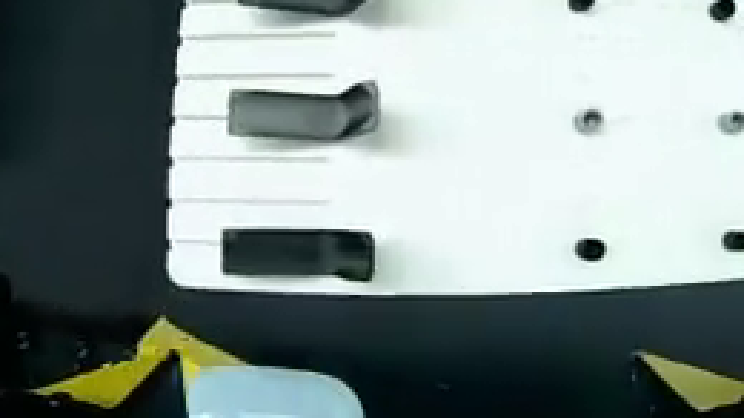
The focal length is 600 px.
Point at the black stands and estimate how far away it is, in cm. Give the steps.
Pixel: (307, 110)
Endpoints: (230, 119), (379, 109)
Size in pixels = √((379 - 230)² + (119 - 109)²) = 149 px
Real size ≈ 6.6 cm
Distance = focal length · real size / size in pixels = 600 · 6.6 / 149 = 26.6 cm
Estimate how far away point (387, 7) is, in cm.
28.8
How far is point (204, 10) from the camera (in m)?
0.289
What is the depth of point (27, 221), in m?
0.283
